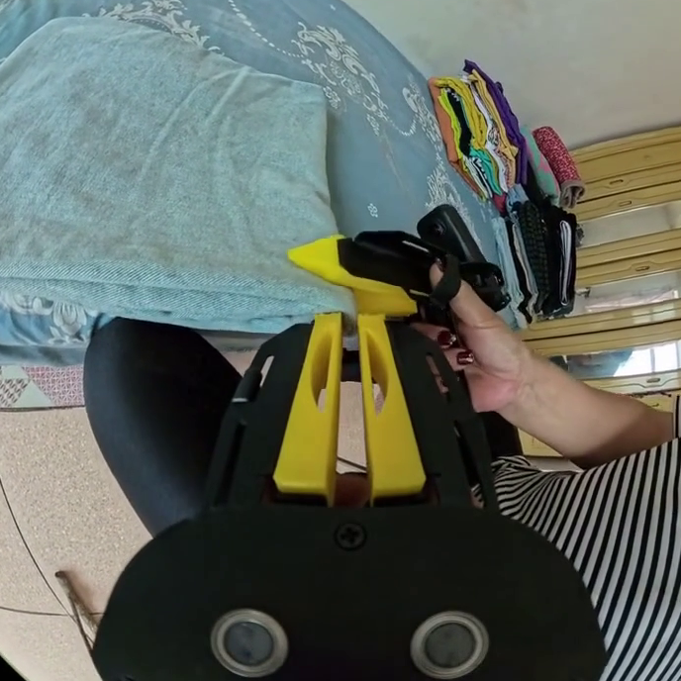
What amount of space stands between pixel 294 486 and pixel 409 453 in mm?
31

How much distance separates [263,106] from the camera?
0.869ft

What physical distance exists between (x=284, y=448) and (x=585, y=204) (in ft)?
7.02

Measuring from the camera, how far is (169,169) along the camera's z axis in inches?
7.51

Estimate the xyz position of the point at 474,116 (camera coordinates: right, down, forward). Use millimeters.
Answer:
(475, -795, 723)

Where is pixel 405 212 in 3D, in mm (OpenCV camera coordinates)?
(135, -267, 535)

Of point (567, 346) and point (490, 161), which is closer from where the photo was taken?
point (490, 161)

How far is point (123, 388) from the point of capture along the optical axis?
0.18 meters

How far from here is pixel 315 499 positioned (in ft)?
0.21

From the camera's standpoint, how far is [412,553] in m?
0.04

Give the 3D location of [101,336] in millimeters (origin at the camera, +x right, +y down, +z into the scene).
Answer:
(-210, -1, 192)

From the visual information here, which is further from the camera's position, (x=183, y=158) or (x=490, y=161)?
(x=490, y=161)

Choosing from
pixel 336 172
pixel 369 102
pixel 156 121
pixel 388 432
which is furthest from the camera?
pixel 369 102

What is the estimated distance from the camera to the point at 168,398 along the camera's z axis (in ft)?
0.63

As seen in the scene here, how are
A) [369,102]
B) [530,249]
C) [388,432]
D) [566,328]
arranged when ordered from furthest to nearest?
[566,328], [530,249], [369,102], [388,432]

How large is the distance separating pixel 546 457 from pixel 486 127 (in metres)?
1.94

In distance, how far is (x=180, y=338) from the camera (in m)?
0.22

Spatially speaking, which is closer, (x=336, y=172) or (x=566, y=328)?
(x=336, y=172)

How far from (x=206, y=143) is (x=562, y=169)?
5.090 feet

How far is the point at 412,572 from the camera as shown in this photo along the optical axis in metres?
0.04

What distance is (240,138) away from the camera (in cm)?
24.3

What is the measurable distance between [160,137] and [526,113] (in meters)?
1.79

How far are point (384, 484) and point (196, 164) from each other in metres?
0.28
